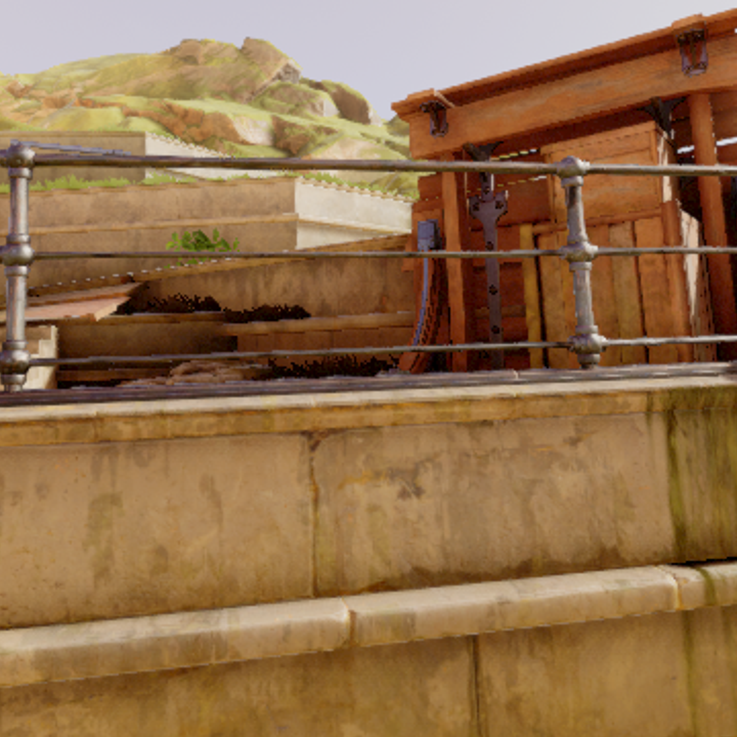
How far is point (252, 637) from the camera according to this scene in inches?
85.9

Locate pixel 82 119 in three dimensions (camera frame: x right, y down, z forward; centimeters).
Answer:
(-840, -730, 1761)

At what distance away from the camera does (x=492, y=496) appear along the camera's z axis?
99.5 inches

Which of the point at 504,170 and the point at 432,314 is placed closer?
the point at 504,170

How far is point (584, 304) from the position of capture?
2.69 m

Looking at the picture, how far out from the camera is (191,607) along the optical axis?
2255 mm

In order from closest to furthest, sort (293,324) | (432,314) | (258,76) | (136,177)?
(432,314)
(293,324)
(136,177)
(258,76)

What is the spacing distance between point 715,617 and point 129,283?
6.28 metres

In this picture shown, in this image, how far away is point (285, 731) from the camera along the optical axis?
235 cm

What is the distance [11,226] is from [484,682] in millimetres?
2277

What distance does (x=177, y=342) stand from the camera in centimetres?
645

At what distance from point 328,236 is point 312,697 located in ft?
23.3

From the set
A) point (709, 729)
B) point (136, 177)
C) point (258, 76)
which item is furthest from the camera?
point (258, 76)

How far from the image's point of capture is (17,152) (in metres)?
2.09

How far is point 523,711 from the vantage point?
2.57 m

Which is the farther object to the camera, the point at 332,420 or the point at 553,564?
the point at 553,564

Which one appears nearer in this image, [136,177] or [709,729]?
[709,729]

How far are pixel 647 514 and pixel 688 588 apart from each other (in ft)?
0.85

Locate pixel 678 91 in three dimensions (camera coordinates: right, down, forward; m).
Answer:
(1.90, -1.73, 4.00)

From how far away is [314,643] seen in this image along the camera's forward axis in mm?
2234

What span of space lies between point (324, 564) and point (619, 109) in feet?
11.5

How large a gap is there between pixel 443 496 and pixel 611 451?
0.68 meters

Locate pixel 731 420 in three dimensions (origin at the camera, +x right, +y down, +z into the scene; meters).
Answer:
(1.41, 0.17, 2.79)
